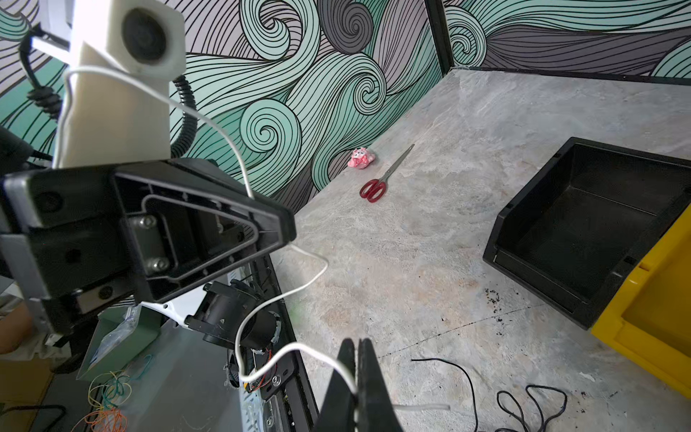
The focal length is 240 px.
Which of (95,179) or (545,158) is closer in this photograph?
(95,179)

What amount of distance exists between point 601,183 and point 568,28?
1.131ft

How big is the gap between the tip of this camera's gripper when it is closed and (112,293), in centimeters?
12.3

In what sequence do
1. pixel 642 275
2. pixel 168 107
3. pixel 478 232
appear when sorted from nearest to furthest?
1. pixel 168 107
2. pixel 642 275
3. pixel 478 232

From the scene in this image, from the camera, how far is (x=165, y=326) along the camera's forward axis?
2.154 ft

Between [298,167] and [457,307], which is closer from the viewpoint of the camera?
[457,307]

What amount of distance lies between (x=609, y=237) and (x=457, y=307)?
0.199 m

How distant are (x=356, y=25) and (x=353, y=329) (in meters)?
0.636

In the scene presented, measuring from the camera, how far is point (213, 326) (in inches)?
13.76

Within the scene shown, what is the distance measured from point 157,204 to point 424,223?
40.0cm

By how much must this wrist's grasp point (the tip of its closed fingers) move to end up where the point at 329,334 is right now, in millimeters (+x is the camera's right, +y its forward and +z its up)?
(-44, 317, -142)

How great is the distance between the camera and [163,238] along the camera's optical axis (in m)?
0.121

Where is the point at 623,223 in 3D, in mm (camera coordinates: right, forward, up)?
(331, 299, -12)

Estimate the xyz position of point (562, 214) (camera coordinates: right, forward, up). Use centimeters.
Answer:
(28.9, 33.9, -0.2)

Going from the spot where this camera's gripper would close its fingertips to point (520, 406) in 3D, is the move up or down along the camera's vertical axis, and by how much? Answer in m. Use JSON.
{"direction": "down", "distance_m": 0.140}

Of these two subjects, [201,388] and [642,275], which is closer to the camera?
[642,275]

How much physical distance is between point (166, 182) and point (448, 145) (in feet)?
1.731

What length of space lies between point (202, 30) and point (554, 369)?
733 millimetres

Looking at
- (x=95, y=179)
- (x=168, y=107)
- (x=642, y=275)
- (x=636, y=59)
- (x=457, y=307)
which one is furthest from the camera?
(x=636, y=59)

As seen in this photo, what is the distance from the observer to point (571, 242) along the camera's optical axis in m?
0.315

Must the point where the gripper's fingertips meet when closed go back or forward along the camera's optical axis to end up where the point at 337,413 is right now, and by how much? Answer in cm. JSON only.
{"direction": "back", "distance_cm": 3.4}

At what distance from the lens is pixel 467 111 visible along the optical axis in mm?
565

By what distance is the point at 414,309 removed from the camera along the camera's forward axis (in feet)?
1.204

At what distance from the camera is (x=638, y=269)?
21.2cm

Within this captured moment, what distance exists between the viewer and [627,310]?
0.726ft

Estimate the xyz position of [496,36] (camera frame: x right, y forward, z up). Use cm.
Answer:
(34.0, 58.5, 39.8)

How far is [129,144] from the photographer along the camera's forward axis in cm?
13.0
